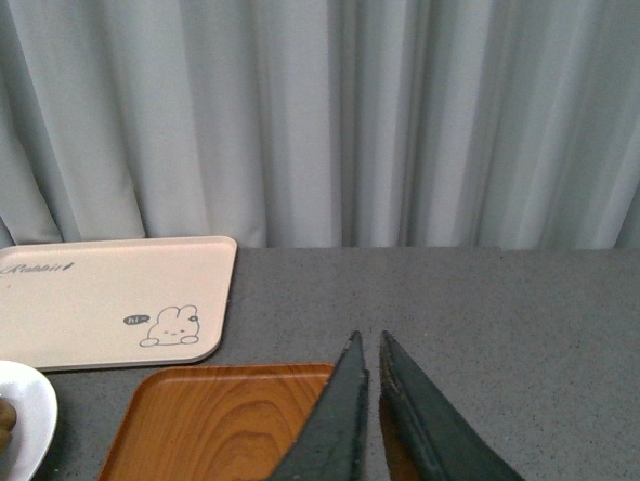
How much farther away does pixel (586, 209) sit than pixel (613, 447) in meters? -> 0.307 metres
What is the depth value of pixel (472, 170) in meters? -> 0.644 metres
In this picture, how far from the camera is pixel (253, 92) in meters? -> 0.587 metres
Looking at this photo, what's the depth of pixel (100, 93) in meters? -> 0.571 metres
